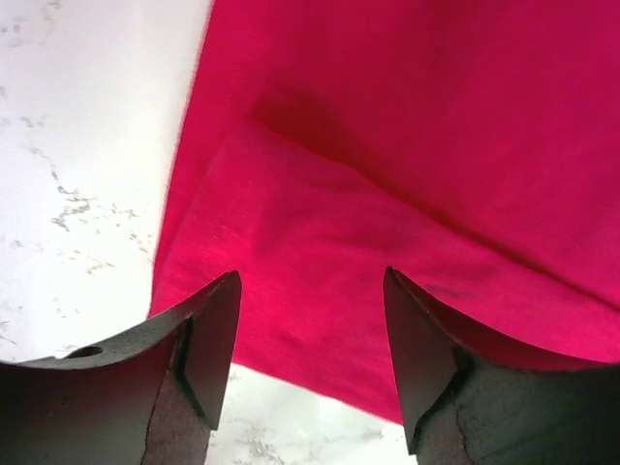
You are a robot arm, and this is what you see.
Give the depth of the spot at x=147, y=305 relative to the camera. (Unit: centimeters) 20.0
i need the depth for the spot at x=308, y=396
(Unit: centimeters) 23.0
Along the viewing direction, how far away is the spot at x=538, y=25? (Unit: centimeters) 11.6
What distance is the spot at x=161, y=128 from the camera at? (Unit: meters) 0.146
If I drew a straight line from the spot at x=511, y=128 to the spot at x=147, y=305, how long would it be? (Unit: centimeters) 18.8
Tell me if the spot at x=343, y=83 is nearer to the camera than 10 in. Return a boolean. true
